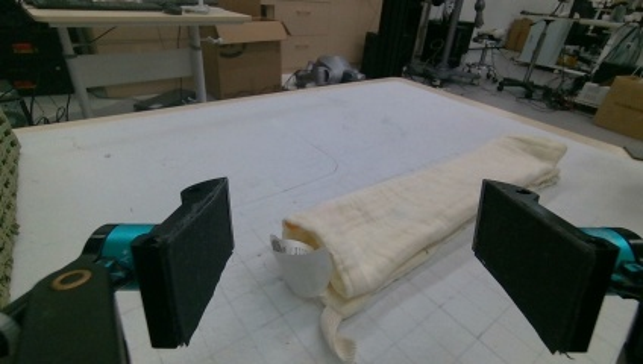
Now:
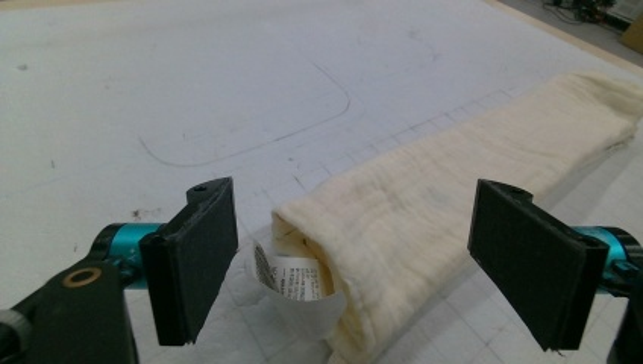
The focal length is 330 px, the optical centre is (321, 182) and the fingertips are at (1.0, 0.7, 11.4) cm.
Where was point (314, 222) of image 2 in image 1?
[309, 220]
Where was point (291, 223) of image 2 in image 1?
[295, 224]
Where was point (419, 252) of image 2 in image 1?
[384, 244]
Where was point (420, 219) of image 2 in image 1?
[386, 226]
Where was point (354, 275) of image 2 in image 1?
[336, 248]
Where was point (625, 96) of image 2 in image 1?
[543, 147]
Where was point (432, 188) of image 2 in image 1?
[395, 209]
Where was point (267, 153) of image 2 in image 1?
[278, 199]
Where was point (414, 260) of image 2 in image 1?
[381, 249]
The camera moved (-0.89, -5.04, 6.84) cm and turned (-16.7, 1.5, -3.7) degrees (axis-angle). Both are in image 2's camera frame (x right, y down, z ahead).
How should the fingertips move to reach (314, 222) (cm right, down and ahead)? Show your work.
Same point in image 1: (309, 220)
Lens distortion: small
Without the rotation = (309, 220) rotated by (16.7, -1.5, 3.7) degrees = (301, 122)
Disparity in y = 122 − 222 = -100 px
Pixels from centre = 122 − 182 = -60 px
Depth = (focal length × move down − pixels from centre × move ahead) ÷ disparity = (330 × (-5.04) − (-60) × 6.84) ÷ (-100) = (-1663.2 − (-410.4)) ÷ (-100) = -1252.8 ÷ (-100) = 12.5 cm
Right of the camera = (x − centre x) × depth ÷ focal length = (314 − 321) × 12.5 ÷ 330 = -0.3 cm
Down from the camera = (y − centre y) × depth ÷ focal length = (222 − 182) × 12.5 ÷ 330 = 1.5 cm
Offset = (right, down, depth) − fingertips = (-0.3, 1.5, 12.5) − (1.0, 0.7, 11.4) = (-1.3, 0.8, 1.1) cm
Is that point where the fingertips would close? maybe
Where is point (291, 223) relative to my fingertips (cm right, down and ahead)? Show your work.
Same point in image 1: (295, 224)
Lens distortion: small
Without the rotation = (295, 224) rotated by (16.7, -1.5, 3.7) degrees = (286, 125)
Disparity in y = 125 − 223 = -98 px
Pixels from centre = 125 − 182 = -57 px
Depth = (focal length × move down − pixels from centre × move ahead) ÷ disparity = (330 × (-5.04) − (-57) × 6.84) ÷ (-98) = (-1663.2 − (-389.88)) ÷ (-98) = -1273.32 ÷ (-98) = 13.0 cm
Right of the camera = (x − centre x) × depth ÷ focal length = (291 − 321) × 13.0 ÷ 330 = -1.2 cm
Down from the camera = (y − centre y) × depth ÷ focal length = (223 − 182) × 13.0 ÷ 330 = 1.6 cm
Offset = (right, down, depth) − fingertips = (-1.2, 1.6, 13.0) − (1.0, 0.7, 11.4) = (-2.2, 0.9, 1.6) cm
Is that point where the fingertips would close? maybe
